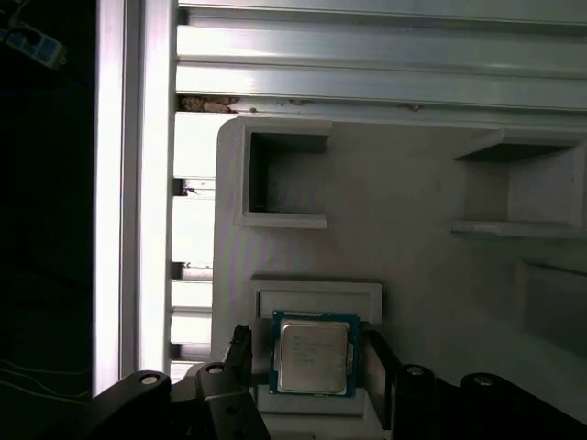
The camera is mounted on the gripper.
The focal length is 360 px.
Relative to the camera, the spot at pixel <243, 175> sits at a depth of 0.13 metres.
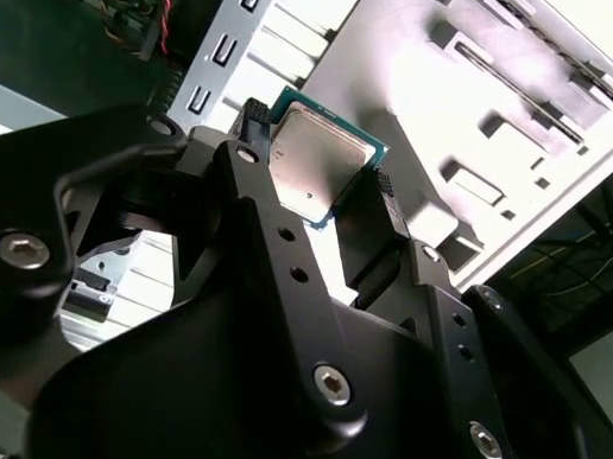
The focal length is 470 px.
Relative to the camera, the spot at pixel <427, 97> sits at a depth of 0.37 metres.
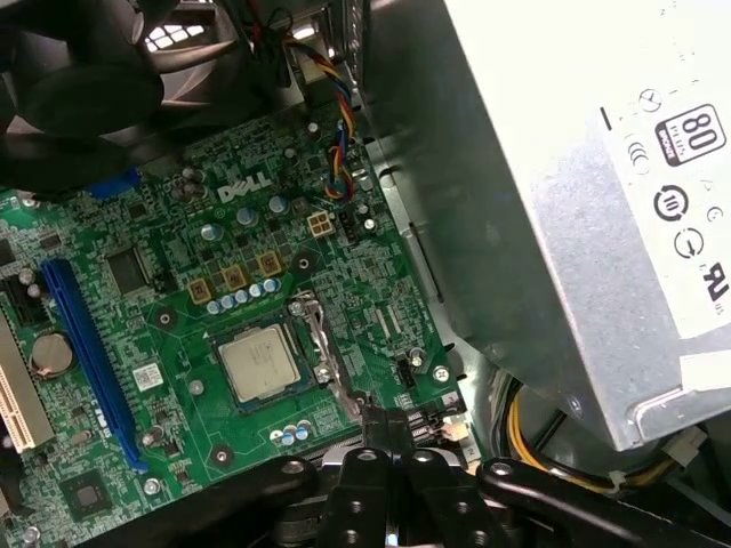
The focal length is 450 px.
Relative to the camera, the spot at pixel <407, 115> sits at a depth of 0.15 metres.
